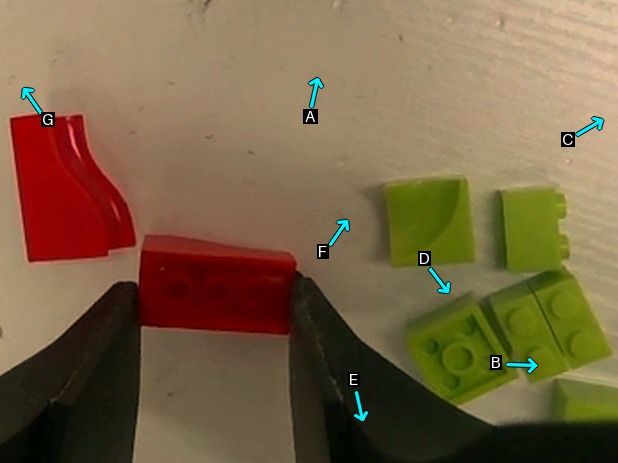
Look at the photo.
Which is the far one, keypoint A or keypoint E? keypoint A
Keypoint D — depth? about 14.9cm
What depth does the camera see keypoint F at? about 15.0cm
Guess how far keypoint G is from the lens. about 15.9cm
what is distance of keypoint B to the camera about 13.4cm
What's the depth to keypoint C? about 13.9cm
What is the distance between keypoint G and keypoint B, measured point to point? about 12.5cm
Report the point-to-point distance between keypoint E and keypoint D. about 7.5cm
